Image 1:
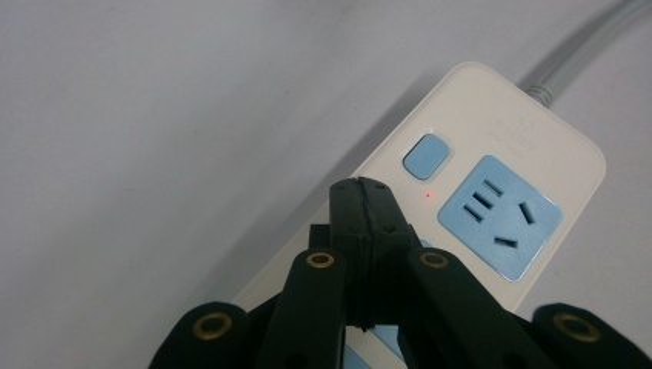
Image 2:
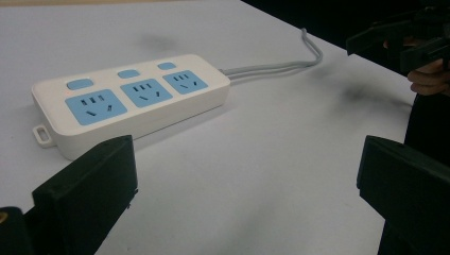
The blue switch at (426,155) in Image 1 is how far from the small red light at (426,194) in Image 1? 1.5 cm or so.
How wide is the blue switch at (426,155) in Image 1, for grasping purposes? Looks like 1.2 cm.
